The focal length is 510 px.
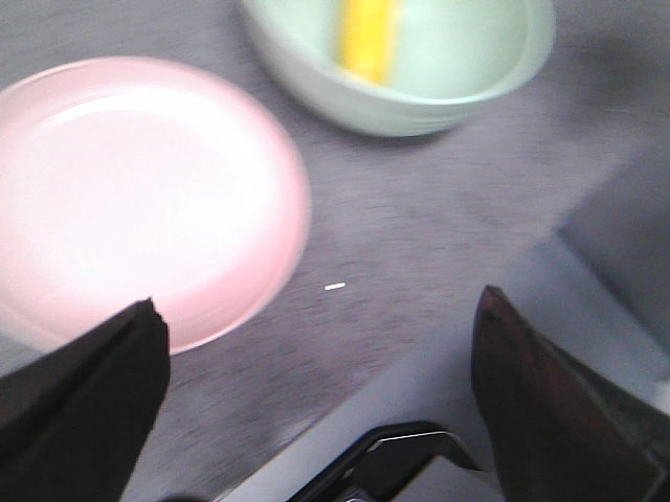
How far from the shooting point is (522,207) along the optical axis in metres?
0.39

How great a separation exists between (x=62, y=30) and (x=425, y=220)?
286 millimetres

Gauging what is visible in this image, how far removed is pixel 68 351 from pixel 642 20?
0.59 m

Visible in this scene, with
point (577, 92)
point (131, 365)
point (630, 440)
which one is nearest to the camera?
point (630, 440)

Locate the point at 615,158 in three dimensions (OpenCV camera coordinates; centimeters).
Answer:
(22.9, -5.7, 42.5)

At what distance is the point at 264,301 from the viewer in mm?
291

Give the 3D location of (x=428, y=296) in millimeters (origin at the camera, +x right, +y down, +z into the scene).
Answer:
(62, 46, 341)

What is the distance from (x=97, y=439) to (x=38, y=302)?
0.758 ft

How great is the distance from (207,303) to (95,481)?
221 mm

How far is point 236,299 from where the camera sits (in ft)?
0.98

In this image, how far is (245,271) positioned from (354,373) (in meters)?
0.09

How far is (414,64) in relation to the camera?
0.41 m

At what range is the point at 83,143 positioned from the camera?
0.33m

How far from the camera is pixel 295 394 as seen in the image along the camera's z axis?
0.30 meters

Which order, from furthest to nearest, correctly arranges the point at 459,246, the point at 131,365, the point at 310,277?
the point at 459,246, the point at 310,277, the point at 131,365

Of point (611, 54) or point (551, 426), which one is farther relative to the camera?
point (611, 54)

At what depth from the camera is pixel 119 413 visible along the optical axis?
0.09m

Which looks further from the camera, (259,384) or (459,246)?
(459,246)

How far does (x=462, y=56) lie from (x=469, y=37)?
1.5cm

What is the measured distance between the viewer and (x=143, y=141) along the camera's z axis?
336 mm

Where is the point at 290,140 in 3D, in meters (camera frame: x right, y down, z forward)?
(-0.033, -0.062, 0.368)

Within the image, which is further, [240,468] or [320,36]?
[320,36]

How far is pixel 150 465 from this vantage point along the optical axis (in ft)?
0.88
